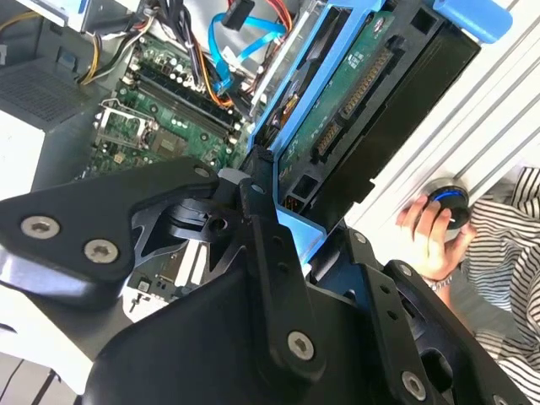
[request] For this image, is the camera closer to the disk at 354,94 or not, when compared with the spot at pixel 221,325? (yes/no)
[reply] no
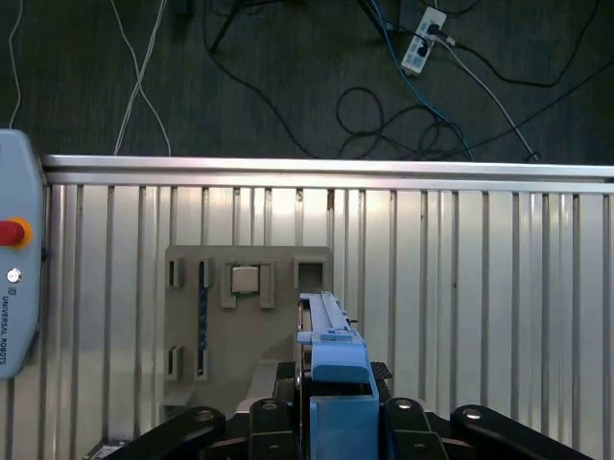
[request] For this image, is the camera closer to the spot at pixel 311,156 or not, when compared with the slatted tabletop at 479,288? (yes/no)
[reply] no
